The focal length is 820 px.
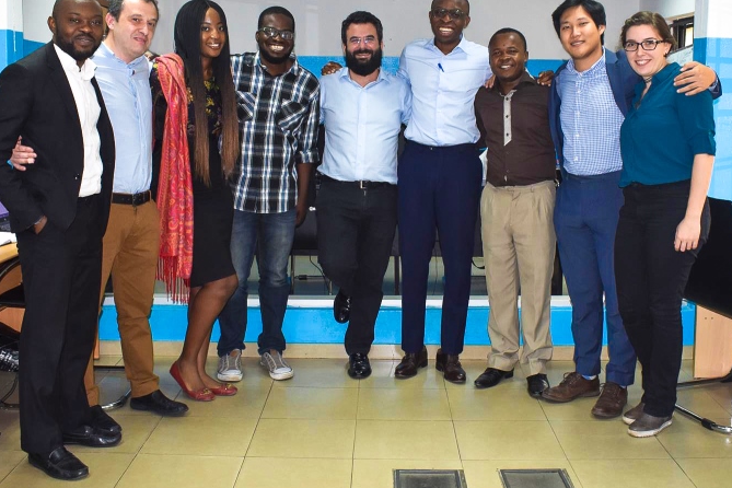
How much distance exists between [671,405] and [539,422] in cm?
55

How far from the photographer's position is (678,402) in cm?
381

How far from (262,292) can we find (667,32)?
7.40ft

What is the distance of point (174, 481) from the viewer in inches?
119

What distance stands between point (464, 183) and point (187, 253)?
4.19ft

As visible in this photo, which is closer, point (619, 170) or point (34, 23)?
point (619, 170)

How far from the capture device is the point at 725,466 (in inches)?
122

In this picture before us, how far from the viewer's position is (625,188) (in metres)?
3.26

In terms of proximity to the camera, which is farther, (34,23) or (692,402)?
(34,23)

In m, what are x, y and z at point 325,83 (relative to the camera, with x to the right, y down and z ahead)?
(-0.19, -0.77, 3.90)

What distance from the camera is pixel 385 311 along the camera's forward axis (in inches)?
178

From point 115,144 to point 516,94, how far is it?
173 cm

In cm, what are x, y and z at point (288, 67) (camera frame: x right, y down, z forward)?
(-36, -81, 373)

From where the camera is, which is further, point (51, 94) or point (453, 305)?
point (453, 305)

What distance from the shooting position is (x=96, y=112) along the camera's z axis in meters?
2.98

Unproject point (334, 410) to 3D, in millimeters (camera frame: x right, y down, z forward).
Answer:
(-140, 746, 3723)

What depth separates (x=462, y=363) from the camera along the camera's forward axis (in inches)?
175

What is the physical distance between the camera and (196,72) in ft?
11.1

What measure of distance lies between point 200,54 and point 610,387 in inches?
90.3

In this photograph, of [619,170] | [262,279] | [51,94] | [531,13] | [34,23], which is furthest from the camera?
[531,13]

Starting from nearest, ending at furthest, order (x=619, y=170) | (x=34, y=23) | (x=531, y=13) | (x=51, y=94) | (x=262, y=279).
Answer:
(x=51, y=94), (x=619, y=170), (x=262, y=279), (x=34, y=23), (x=531, y=13)

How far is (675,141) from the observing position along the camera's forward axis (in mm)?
3031

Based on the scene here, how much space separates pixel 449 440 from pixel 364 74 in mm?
1682
